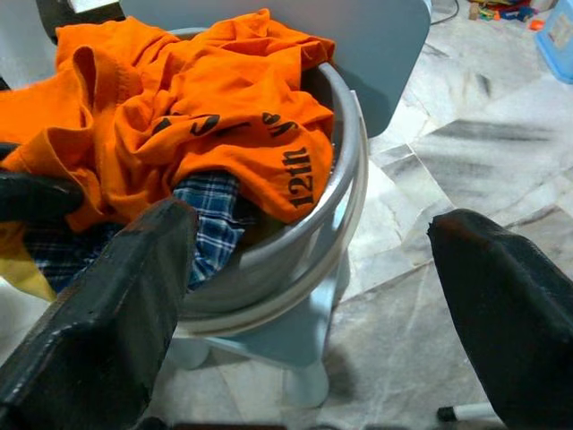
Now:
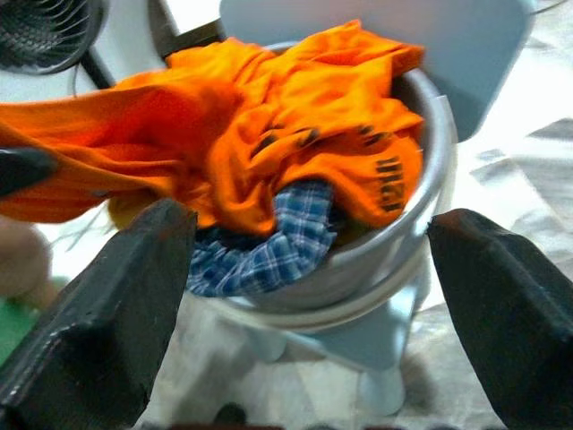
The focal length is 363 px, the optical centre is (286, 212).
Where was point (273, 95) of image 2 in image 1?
[175, 80]
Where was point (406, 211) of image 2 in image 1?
[320, 205]
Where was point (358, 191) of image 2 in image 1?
[265, 184]
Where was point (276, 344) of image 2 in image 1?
[198, 350]
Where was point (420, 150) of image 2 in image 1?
[331, 144]
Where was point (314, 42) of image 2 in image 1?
[222, 29]
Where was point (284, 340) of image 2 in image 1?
[206, 346]
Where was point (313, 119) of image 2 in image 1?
[217, 107]
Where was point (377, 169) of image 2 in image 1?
[284, 161]
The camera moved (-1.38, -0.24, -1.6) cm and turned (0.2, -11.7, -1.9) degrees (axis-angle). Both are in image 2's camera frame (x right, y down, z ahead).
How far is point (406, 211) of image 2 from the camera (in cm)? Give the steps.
Match in image 1: (320, 205)
Lens distortion: small
With the camera's turn undone = (320, 205) rotated by (-0.2, 11.7, 1.9) degrees = (398, 208)
Shift in x = 398 − 406 = -8 px, too small to triangulate
Depth by eye ≈ 28.0 cm
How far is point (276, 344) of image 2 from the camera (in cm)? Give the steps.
Match in image 1: (198, 350)
Lens distortion: small
With the camera's turn undone = (198, 350) rotated by (-0.2, 11.7, 1.9) degrees = (269, 346)
Shift in x = 269 − 276 = -7 px, too small to triangulate
Depth by eye ≈ 78.7 cm
